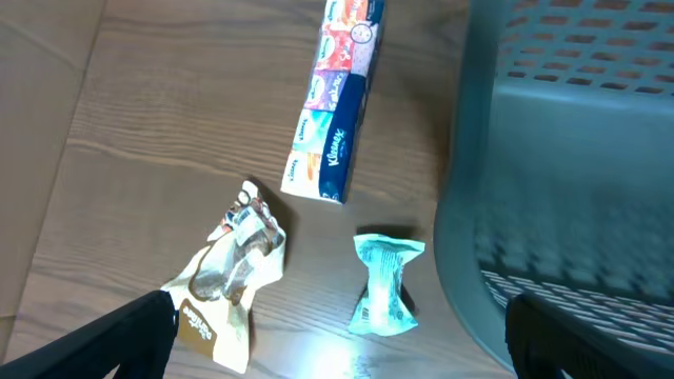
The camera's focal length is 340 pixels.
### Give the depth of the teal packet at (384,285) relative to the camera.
38.6 centimetres

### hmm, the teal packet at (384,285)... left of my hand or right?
right

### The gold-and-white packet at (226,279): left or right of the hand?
left

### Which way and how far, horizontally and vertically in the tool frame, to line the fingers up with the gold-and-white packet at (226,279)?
left: 14.5 centimetres, down: 22.7 centimetres

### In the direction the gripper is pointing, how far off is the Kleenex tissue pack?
34.8 centimetres

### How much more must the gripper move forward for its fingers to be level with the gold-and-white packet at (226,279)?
27.4 centimetres

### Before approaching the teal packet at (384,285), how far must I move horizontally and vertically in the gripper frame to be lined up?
right: 5.1 centimetres, down: 19.5 centimetres

